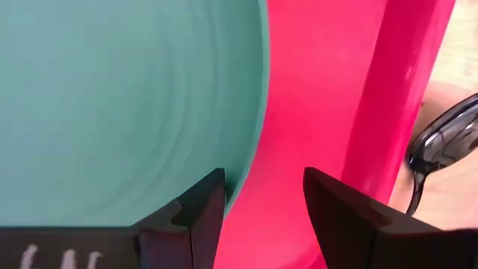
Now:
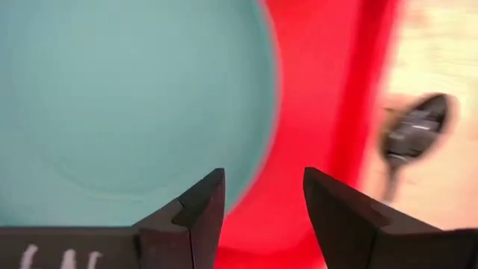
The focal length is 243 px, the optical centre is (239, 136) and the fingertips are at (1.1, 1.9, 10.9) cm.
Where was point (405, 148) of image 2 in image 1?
[440, 154]
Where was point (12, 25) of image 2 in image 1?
out of view
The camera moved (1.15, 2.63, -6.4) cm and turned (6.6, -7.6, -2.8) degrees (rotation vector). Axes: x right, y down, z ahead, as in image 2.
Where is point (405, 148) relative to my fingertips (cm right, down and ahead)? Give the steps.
In image 1: (440, 154)
Lens distortion: small
With the camera's turn undone = (440, 154) rotated by (-6.6, 7.6, 2.8) degrees = (504, 199)
Shift in x = 504 - 405 = 99 px
Pixels from centre = 504 - 239 = 265 px
Depth = (focal length * move right - pixels from centre * move ahead) / shift = (243 * 1.15 - 265 * (-6.4)) / 99 = (279.45 - (-1696)) / 99 = 1975.45 / 99 = 20.0 cm
Right of the camera = (x - centre x) * depth / focal length = (405 - 239) * 20.0 / 243 = 13.7 cm
Down from the camera = (y - centre y) * depth / focal length = (148 - 136) * 20.0 / 243 = 1.0 cm
From the fingertips = (right, down, depth) - fingertips = (13.7, 1.0, 20.0) - (1.1, 1.9, 10.9) = (12.6, -0.9, 9.1) cm
Between the fingers? no
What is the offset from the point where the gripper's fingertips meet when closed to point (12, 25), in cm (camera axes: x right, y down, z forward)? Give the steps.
In image 1: out of view, so can't triangulate
Depth: about 19.2 cm
Right of the camera: about -18.2 cm
Down from the camera: about -8.8 cm
From the fingertips = (right, down, depth) - fingertips = (-18.2, -8.8, 19.2) - (1.1, 1.9, 10.9) = (-19.3, -10.7, 8.3) cm
Between the fingers? no
